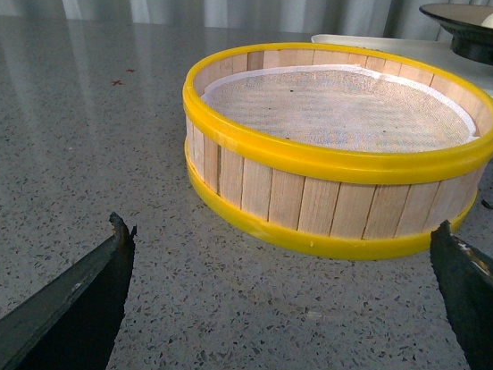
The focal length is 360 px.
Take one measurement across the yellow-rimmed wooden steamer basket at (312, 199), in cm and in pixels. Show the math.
True size ≈ 17.7 cm
Edges: (187, 128), (482, 174)
Size in pixels = √((482 − 187)² + (174 − 128)²) = 299 px
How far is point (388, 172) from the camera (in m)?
0.171
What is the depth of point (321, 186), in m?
0.178
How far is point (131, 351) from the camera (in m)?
0.151
